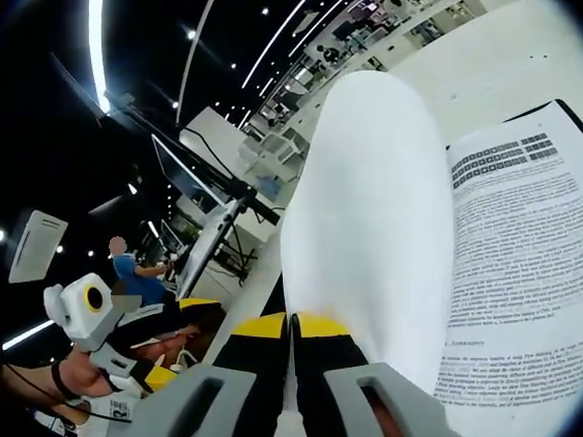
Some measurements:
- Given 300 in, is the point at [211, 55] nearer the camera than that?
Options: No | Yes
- Yes
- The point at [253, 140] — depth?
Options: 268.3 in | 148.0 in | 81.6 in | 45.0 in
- 148.0 in
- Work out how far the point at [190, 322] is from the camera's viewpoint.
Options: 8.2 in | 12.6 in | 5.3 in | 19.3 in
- 8.2 in
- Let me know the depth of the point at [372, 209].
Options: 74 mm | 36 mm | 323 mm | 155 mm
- 155 mm
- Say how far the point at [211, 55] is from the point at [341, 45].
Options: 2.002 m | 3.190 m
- 3.190 m
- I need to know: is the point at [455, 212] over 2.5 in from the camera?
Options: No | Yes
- Yes
